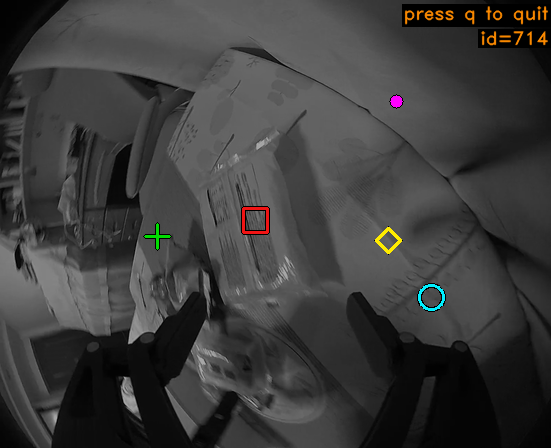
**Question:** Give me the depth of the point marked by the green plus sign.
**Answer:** approx. 35.2 centimeters

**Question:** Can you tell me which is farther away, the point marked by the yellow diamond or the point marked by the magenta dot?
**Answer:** the point marked by the yellow diamond

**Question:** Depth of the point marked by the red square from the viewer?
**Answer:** approx. 18.5 centimeters

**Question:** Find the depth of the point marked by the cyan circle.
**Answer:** approx. 13.7 centimeters

